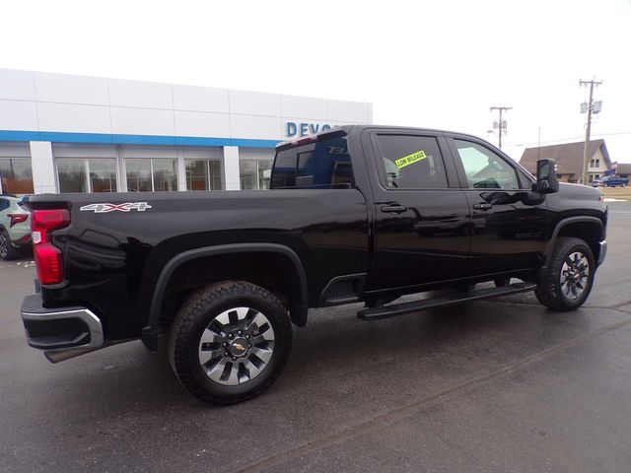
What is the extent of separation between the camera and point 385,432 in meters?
2.65

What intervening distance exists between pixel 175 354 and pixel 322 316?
8.25 feet

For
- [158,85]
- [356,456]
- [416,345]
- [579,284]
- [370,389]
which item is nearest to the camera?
[356,456]

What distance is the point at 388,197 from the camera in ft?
11.6

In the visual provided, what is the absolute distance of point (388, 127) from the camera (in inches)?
150

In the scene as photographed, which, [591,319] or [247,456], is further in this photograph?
[591,319]

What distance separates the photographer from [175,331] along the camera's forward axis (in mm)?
2844

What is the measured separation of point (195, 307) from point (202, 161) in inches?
747

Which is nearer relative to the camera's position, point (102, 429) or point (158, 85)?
point (102, 429)

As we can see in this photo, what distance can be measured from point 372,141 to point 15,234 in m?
8.82

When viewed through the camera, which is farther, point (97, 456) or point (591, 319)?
point (591, 319)

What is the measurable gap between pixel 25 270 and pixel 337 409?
7.89 m

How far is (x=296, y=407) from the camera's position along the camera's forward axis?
9.77ft

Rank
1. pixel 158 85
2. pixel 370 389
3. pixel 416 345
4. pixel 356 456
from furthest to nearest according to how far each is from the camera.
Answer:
pixel 158 85 > pixel 416 345 > pixel 370 389 > pixel 356 456

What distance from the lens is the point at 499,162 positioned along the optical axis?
14.3 feet

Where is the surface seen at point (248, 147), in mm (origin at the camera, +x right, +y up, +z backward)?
(-3255, 4364, -20750)

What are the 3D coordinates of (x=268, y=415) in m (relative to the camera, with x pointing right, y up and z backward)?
(-0.32, -1.22, -2.88)

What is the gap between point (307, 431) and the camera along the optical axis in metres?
2.68

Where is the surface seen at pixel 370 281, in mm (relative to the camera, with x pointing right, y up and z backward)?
(457, -375, -3545)

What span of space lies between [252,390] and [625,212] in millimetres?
25275

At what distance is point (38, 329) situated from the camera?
255 cm

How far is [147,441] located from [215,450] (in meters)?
0.45

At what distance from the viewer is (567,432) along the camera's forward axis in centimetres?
261
